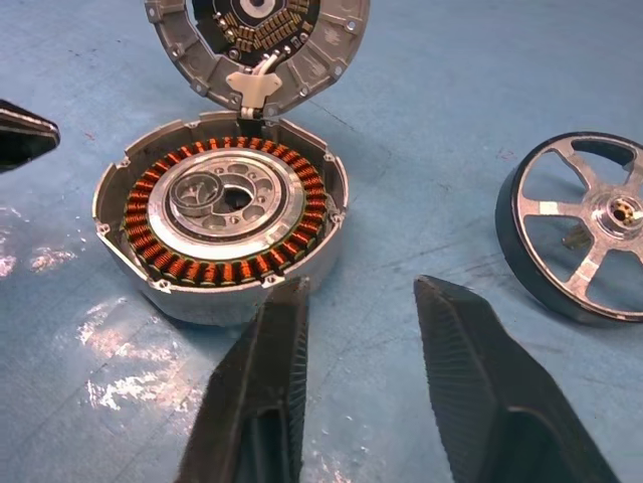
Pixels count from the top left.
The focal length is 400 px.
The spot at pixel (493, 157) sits 21.7 cm from the camera.
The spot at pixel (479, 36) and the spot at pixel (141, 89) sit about 24.3 cm from each other.
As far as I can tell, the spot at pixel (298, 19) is 16.2 cm from the camera.
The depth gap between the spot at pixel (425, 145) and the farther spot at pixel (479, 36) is 7.4 cm.
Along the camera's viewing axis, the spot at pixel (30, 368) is 14.4 cm out.
